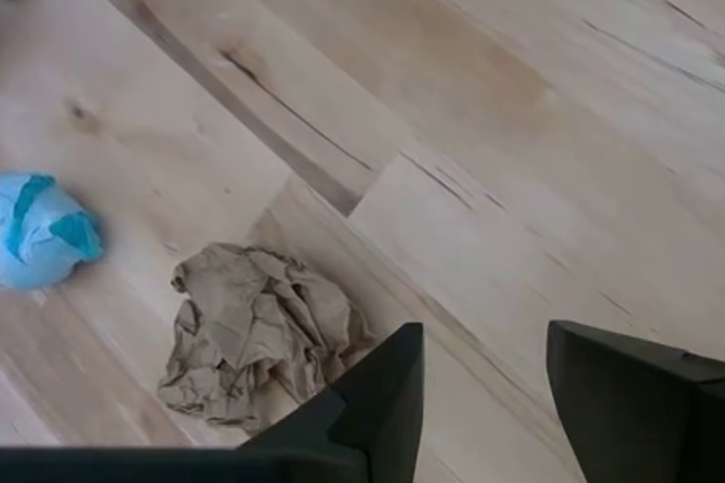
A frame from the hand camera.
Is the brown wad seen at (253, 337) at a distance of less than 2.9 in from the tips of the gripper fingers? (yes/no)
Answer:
No
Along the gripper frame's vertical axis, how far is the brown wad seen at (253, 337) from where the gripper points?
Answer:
Down 1.6 in
